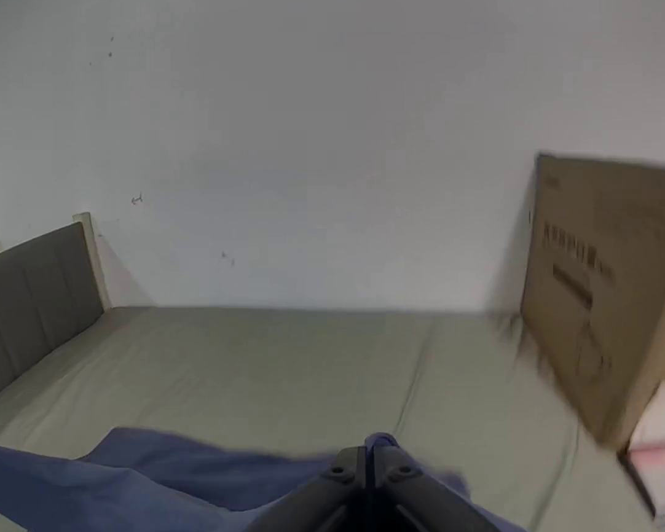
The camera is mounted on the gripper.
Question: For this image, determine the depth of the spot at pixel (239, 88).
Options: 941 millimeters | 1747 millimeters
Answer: 941 millimeters

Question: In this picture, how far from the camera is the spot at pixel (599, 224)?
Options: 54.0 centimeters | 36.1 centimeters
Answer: 54.0 centimeters

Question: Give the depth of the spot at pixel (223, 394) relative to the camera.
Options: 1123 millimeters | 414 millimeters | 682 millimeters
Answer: 682 millimeters

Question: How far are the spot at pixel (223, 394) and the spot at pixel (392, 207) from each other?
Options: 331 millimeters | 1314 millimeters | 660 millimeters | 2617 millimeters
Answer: 660 millimeters

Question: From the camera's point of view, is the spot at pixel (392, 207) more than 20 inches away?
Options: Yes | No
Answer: Yes

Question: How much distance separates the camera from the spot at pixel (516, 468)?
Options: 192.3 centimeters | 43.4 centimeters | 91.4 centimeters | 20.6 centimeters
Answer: 43.4 centimeters

